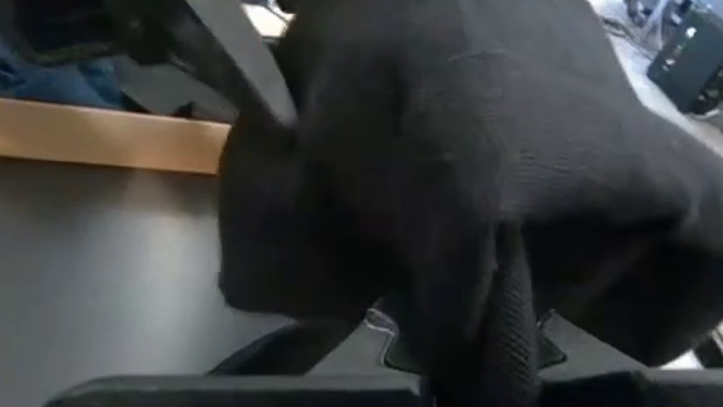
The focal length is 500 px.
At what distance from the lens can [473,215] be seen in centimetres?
8.0

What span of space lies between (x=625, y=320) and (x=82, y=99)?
0.432 m

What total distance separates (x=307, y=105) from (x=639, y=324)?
0.324 feet

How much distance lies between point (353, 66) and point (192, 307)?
0.330 m

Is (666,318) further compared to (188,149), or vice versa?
(188,149)

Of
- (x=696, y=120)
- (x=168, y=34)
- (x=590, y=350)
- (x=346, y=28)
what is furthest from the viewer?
(x=696, y=120)

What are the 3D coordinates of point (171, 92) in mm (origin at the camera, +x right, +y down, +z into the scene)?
(-165, -97, 450)

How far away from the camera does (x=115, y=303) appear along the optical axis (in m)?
0.381

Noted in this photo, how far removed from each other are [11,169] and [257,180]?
41.3 centimetres

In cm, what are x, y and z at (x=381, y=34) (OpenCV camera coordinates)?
(0.4, -3.6, 10.6)

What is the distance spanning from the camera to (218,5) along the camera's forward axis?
4.71 inches

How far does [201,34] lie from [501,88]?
74 millimetres

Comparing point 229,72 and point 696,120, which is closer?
point 229,72

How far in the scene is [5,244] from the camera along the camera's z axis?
394 millimetres

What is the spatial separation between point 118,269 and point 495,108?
1.250ft

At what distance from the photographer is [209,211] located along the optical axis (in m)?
0.460

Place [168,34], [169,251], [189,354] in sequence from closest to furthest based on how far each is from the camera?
[168,34] < [189,354] < [169,251]

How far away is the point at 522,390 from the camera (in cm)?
6.0

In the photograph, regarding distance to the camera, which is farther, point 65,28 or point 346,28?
point 65,28

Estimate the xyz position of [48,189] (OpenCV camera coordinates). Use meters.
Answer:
(-0.258, -0.012, 0.436)

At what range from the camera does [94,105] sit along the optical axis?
426 mm

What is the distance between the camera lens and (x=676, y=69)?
294.0cm

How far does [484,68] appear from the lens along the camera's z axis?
94 mm
